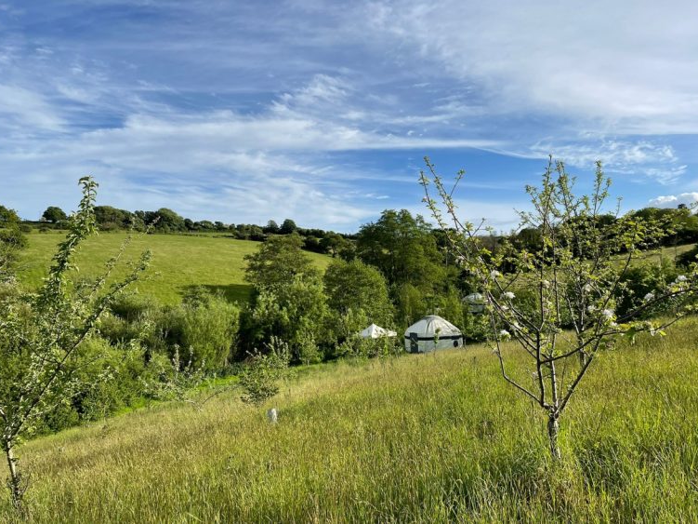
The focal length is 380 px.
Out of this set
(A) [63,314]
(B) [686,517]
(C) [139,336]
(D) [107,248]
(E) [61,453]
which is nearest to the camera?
(B) [686,517]

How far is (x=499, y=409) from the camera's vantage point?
4.95 m

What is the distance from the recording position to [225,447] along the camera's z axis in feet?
18.3

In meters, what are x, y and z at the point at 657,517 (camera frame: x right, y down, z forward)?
(1.78, 1.47, 2.22)

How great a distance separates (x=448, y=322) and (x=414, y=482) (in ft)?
115

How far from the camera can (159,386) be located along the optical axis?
1335 centimetres

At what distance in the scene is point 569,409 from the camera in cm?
447

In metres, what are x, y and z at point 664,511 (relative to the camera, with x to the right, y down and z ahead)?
(1.84, 1.45, 2.24)

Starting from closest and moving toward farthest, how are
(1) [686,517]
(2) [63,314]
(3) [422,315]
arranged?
(1) [686,517]
(2) [63,314]
(3) [422,315]

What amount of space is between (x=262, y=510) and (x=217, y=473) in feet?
4.85

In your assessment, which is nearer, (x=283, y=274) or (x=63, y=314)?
(x=63, y=314)

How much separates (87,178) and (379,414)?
203 inches

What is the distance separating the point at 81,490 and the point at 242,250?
72746 mm

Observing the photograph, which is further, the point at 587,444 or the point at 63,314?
the point at 63,314

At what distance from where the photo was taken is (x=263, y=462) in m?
4.33

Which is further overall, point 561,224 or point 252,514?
point 561,224

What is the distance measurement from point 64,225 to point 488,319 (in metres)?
5.00

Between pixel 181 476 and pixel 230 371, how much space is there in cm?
2969

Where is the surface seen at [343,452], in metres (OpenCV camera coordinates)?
(-0.06, 2.03, 4.10)

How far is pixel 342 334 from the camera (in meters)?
38.2

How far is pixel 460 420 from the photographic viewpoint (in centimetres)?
496

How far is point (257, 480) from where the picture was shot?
3763mm

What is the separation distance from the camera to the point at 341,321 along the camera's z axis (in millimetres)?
37244
